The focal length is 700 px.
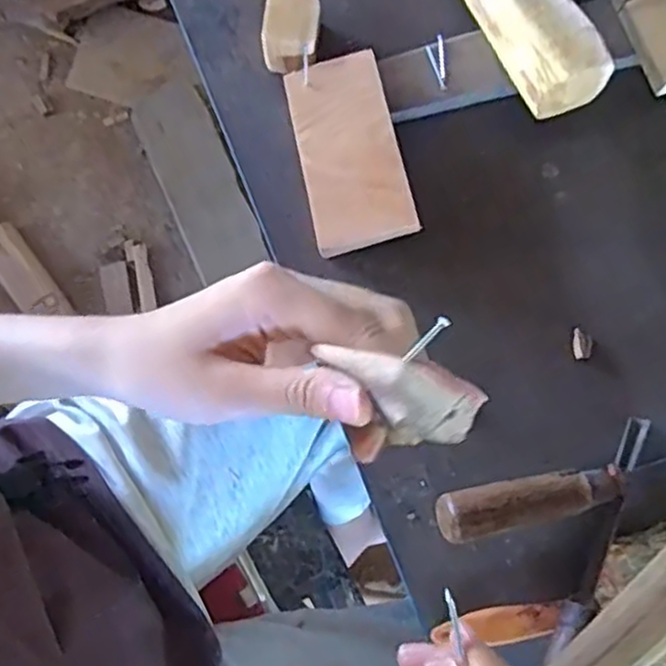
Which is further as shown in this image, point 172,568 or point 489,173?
point 489,173

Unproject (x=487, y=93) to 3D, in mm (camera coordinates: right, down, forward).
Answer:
(111, -172, 537)

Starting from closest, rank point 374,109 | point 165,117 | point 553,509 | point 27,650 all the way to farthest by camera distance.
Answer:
point 27,650
point 553,509
point 374,109
point 165,117

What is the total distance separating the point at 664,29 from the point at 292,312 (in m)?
0.43

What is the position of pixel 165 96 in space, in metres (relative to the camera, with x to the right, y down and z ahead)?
(-0.299, -0.411, 1.279)

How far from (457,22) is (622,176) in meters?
0.17

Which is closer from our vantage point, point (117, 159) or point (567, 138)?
point (567, 138)

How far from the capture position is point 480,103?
0.54 meters

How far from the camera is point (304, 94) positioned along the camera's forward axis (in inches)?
20.45

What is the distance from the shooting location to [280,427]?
530mm

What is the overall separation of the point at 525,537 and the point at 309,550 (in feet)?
1.21

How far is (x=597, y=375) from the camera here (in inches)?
20.04

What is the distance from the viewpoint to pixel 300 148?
0.51 meters

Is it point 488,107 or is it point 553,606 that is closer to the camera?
point 553,606

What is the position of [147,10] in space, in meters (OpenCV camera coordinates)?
(-0.354, -0.599, 1.378)

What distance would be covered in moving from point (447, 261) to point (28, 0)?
3.651ft

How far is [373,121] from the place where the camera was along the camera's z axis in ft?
1.64

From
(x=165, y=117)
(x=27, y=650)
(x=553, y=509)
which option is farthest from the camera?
(x=165, y=117)

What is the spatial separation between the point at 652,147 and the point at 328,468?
0.42 metres

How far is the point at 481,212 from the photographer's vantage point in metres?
0.54

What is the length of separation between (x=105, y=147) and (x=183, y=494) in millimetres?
973

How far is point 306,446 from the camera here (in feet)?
1.83

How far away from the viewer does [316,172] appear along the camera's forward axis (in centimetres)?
50.9
